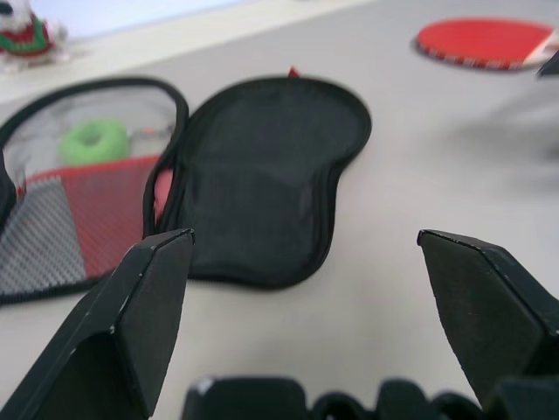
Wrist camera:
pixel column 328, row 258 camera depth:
19.7cm
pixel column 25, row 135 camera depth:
31.1cm
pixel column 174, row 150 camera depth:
27.3cm
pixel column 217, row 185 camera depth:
24.1cm
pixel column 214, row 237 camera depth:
21.4cm
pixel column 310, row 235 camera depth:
20.7cm
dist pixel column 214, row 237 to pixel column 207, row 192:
3.9cm
